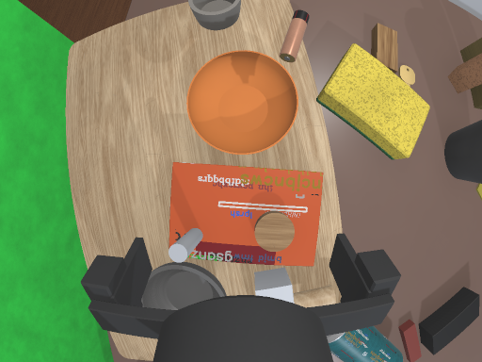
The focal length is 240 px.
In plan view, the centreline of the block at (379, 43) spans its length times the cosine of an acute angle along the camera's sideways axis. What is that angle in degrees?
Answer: 77 deg.
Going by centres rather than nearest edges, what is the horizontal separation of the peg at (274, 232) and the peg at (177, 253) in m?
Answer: 0.066 meters.
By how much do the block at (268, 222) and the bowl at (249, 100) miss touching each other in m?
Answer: 0.010 meters.
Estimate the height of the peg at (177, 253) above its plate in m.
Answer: 0.053 meters.
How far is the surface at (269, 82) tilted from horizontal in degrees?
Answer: 39 deg.
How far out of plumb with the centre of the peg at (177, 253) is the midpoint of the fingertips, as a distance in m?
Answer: 0.042 meters.
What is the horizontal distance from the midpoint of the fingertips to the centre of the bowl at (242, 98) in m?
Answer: 0.112 meters.
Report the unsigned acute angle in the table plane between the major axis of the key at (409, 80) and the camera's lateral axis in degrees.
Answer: 77 deg.
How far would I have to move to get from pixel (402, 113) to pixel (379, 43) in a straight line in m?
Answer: 0.092 meters.
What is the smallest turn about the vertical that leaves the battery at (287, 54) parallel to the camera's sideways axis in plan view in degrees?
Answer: 71 deg.
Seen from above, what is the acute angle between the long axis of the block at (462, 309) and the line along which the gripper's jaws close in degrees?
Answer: 24 deg.
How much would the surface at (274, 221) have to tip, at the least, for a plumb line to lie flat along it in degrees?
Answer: 90 deg.
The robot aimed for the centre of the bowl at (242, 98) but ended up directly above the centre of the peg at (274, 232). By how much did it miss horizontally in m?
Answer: 0.116 meters.
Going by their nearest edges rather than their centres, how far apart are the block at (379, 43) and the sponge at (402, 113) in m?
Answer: 0.009 meters.
